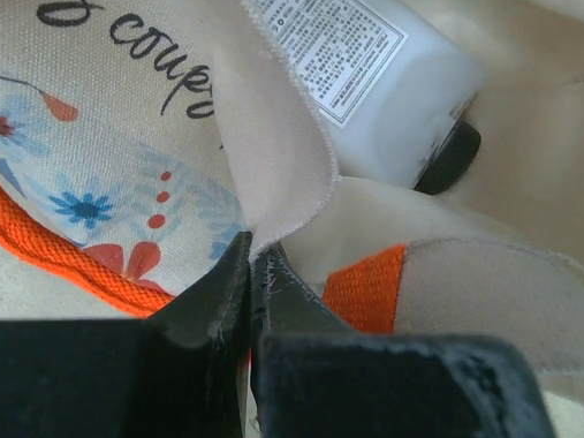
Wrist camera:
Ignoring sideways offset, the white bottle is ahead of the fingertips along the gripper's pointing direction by 65 millimetres.
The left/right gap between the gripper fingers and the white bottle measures 52 millimetres right.
